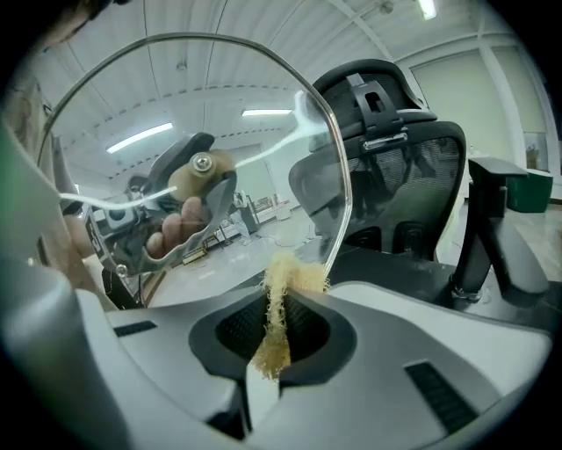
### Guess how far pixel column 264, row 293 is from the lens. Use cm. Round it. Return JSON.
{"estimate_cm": 10}

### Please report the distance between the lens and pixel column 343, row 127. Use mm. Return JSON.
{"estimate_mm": 244}

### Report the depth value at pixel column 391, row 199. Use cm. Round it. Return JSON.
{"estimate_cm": 29}

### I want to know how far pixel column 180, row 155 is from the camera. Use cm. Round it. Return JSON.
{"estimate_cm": 9}

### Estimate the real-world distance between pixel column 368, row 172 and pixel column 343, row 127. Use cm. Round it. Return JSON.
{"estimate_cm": 12}

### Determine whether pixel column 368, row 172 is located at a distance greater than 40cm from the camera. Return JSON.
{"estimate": false}

